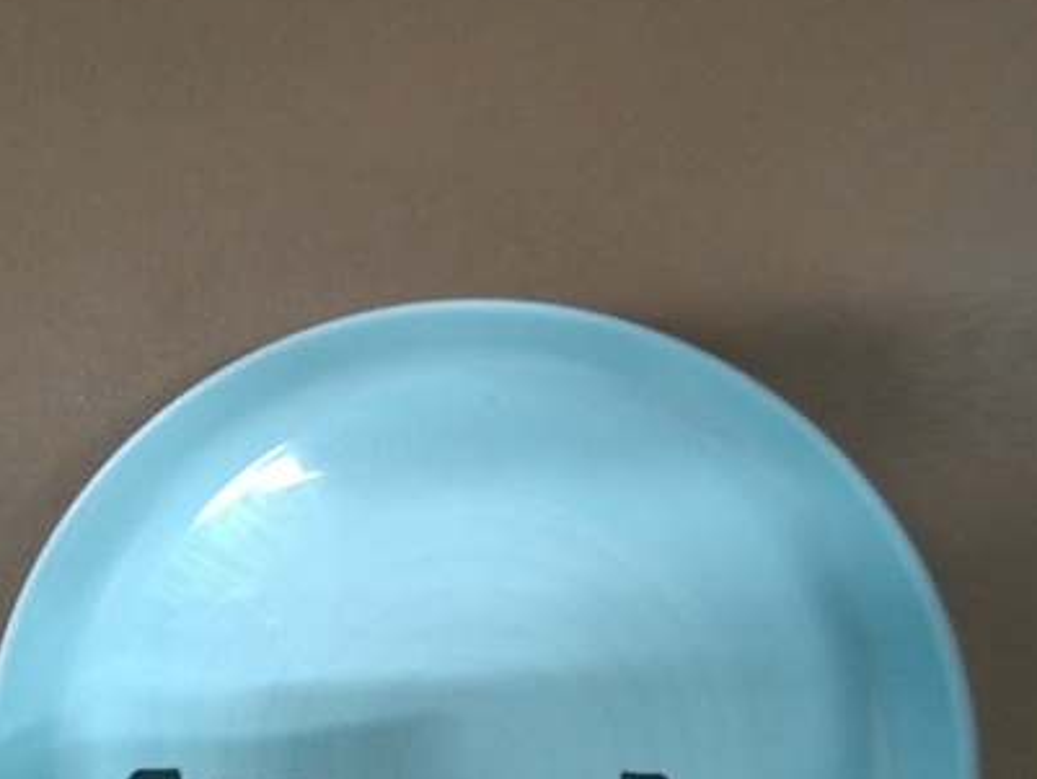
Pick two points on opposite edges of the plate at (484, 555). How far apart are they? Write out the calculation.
Actual span ~ 17.2 cm
Opposite edges: (35, 568), (954, 655)
Span in the image = sqrt((954 - 35)**2 + (655 - 568)**2) = 923 px
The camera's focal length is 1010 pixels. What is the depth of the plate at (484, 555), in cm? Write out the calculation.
Depth = focal length * actual span / span in the image = 1010 * 17.2 / 923 = 18.8 cm
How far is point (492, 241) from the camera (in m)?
0.200
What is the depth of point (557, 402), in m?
0.191
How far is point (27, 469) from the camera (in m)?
0.201
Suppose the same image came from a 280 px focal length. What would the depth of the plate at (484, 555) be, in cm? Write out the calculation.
Depth = focal length * actual span / span in the image = 280 * 17.2 / 923 = 5.2 cm
